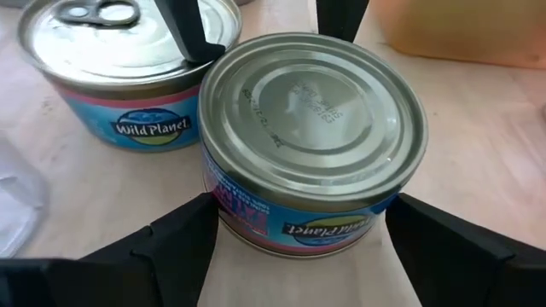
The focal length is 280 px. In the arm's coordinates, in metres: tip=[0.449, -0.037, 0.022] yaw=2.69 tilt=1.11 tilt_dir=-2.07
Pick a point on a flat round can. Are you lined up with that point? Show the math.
Flat round can: pixel (311, 146)
Spot straight below the gripper: (300, 202)
Gap right in the image ≈ -0.003 m
Gap up in the image ≈ -0.001 m
Image right, in the arm's axes = (cos(yaw), sin(yaw)) = (cos(2.69), sin(2.69)) = (-0.900, 0.436)
Image up, in the arm's axes = (-sin(yaw), cos(yaw)) = (-0.436, -0.900)
Move = gap right × image right + gap up × image up = -0.003 × (-0.900, 0.436) + (-0.001) × (-0.436, -0.900) = (0.003, 0.000) m
Goal = tip + move = (0.449, -0.037) + (0.003, 0.000) = (0.452, -0.037) m
Distance to move = √(0.003² + 0.000²) = 0.003 m
Lined up (within 0.02 m)? 0.003 < 0.02, so yes
